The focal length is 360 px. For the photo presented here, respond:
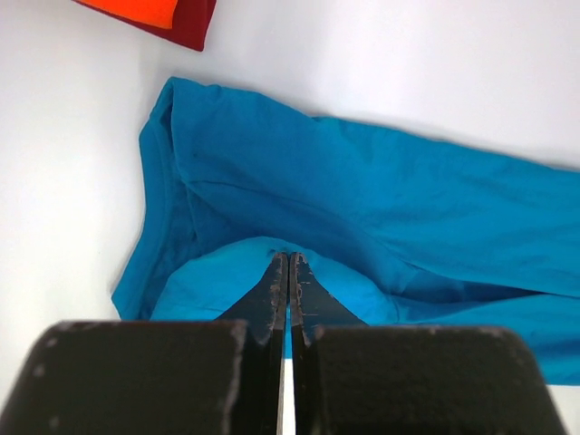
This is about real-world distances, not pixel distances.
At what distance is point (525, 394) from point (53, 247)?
1.095 ft

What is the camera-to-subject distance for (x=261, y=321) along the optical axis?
7.9cm

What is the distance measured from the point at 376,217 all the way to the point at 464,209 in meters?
0.073

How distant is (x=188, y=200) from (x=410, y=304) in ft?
0.678

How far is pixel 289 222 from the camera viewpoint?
280 mm

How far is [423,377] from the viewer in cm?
3.1

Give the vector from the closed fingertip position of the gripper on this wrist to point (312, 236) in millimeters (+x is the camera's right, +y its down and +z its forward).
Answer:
(20, 4, 137)

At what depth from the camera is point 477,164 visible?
277mm

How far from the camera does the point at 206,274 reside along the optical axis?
0.283 meters

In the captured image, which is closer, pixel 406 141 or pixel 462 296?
pixel 406 141

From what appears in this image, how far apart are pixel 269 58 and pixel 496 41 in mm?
162

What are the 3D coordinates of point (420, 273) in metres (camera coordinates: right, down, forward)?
(0.112, 0.055, 0.300)

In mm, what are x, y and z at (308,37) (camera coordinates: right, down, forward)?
(13, -117, 243)

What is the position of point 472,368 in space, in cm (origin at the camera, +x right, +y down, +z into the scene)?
(1.7, 1.5, 3.2)

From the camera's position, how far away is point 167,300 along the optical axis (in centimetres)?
29.0

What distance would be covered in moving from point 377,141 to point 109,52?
0.647ft

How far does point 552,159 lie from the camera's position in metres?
0.284

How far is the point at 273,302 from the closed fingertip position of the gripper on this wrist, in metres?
0.057

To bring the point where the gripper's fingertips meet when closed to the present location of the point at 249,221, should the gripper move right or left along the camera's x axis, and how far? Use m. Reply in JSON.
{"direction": "left", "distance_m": 0.029}

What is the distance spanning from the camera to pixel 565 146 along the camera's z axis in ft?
0.921

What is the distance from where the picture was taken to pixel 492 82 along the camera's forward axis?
0.261 metres

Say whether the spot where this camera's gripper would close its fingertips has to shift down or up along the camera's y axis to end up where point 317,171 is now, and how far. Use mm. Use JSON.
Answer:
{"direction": "up", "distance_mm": 46}

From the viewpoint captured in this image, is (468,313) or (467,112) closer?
(467,112)

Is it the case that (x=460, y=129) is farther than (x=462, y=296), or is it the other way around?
(x=462, y=296)

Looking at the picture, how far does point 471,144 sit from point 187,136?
0.217 m
